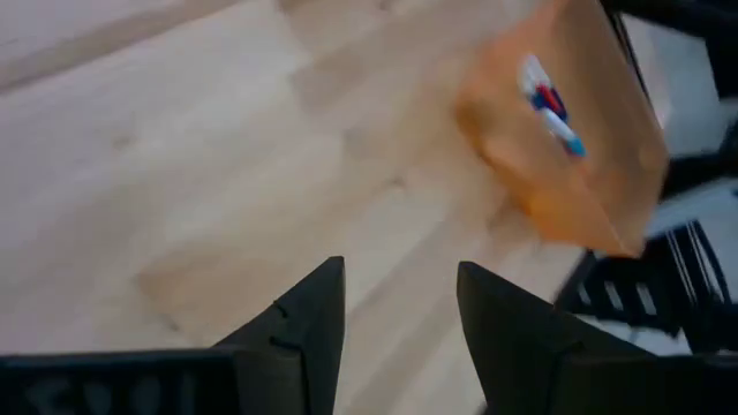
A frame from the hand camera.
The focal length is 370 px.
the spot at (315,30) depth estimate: 0.226 metres
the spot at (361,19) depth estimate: 0.244 metres
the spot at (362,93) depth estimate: 0.243 metres
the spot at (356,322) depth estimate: 0.233 metres
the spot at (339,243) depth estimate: 0.229 metres
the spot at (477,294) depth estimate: 0.088 metres
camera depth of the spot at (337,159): 0.230 metres
